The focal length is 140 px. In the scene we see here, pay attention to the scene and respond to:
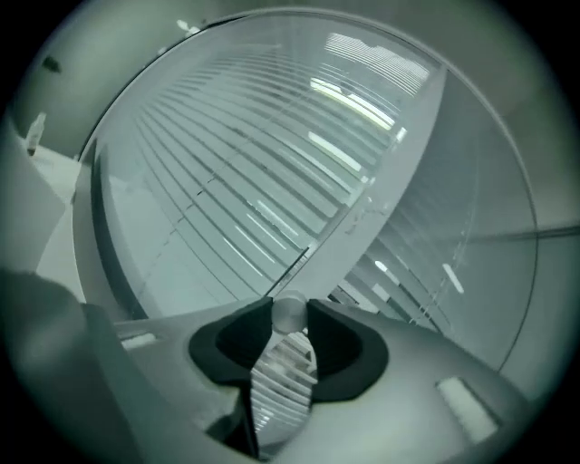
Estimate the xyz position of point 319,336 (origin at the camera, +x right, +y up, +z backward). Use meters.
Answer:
(0.020, -0.075, -0.080)

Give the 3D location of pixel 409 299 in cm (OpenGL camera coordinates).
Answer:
(13.9, -8.2, -11.9)

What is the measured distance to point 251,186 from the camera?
15.1 centimetres

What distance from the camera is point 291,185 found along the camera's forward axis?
14.7cm

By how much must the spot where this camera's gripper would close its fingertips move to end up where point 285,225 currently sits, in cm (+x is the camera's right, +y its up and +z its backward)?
(0.1, 5.8, -3.6)

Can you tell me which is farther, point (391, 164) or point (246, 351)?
point (391, 164)

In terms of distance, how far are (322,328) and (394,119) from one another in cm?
27.9

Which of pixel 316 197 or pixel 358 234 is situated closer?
pixel 358 234

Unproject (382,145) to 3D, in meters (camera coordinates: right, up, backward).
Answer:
(0.120, 0.110, -0.141)

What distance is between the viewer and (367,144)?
144 millimetres

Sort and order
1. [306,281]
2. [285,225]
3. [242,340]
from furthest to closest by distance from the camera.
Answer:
1. [285,225]
2. [306,281]
3. [242,340]

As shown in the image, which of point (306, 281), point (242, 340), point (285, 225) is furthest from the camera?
point (285, 225)

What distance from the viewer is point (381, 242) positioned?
5.10 inches

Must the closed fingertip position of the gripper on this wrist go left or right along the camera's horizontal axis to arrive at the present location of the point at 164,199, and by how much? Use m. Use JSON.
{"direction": "left", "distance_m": 0.182}

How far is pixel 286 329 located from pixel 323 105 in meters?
0.276

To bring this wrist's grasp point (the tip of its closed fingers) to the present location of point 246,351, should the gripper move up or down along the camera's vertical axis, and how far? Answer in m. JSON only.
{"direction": "down", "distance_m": 0.022}

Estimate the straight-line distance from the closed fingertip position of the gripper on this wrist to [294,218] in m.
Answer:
0.075

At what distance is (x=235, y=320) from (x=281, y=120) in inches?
8.71

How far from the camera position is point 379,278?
0.125m

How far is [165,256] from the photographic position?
0.146 metres

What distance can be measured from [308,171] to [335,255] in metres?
0.098

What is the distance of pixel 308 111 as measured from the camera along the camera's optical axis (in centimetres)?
15.7

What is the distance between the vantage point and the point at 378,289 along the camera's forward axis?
124mm

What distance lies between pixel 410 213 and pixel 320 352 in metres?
0.169

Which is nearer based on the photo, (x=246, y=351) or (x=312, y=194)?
(x=246, y=351)

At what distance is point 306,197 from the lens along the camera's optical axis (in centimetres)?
14.5
